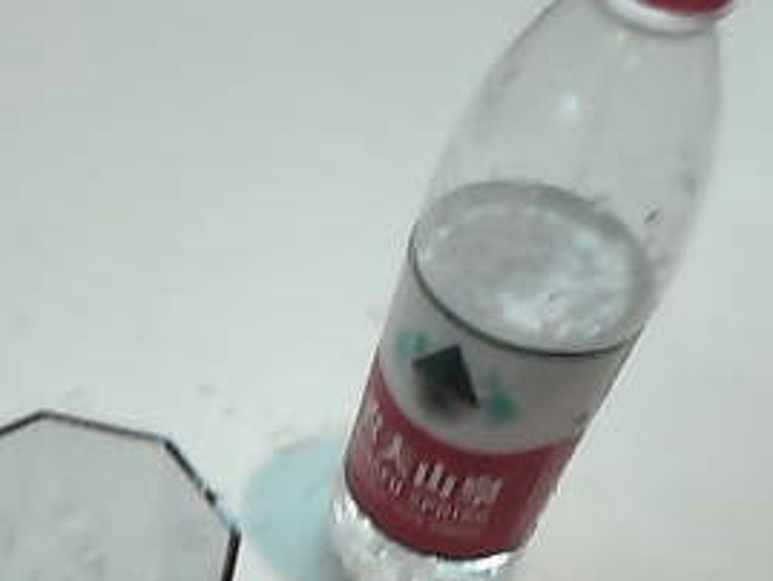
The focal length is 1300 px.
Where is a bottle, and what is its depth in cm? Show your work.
Position in the image: (544, 248)
Edges: (435, 176), (662, 289)
Size in pixels = sqrt((662 - 435)^2 + (289 - 176)^2) = 254 px
Actual size: about 6.3 cm
Depth = focal length * actual size / size in pixels = 1300 * 6.3 / 254 = 32.2 cm
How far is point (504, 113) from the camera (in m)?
0.311
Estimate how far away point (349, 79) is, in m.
0.598
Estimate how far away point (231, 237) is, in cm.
52.1
